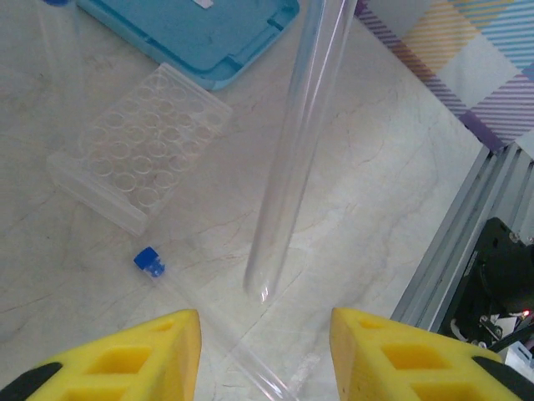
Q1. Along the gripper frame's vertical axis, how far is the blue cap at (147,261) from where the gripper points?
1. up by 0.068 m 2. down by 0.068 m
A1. 2. down by 0.068 m

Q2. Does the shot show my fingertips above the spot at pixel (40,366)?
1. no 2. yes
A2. 2. yes

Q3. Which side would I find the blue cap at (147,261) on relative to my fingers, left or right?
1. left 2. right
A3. 1. left

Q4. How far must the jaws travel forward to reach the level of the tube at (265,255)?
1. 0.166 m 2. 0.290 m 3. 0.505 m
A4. 1. 0.166 m

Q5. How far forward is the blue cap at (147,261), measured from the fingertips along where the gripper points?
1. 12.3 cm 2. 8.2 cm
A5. 1. 12.3 cm

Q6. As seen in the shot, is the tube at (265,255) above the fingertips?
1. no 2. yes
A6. 2. yes

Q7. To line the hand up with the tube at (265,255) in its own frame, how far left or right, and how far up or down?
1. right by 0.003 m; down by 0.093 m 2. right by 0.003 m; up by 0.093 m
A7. 1. right by 0.003 m; down by 0.093 m

